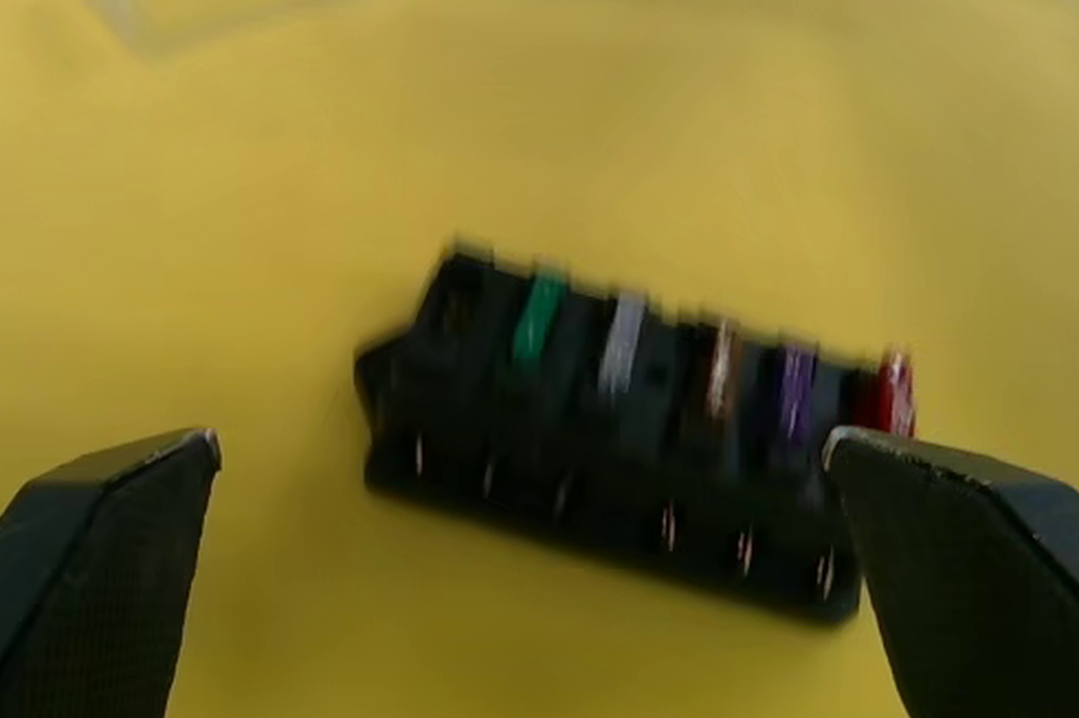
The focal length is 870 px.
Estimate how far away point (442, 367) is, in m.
0.15
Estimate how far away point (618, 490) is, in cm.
14.8
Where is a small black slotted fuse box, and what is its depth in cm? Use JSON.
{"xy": [554, 409], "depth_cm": 14.5}
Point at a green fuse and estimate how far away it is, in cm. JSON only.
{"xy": [548, 288], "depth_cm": 15.3}
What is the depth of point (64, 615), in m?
0.06
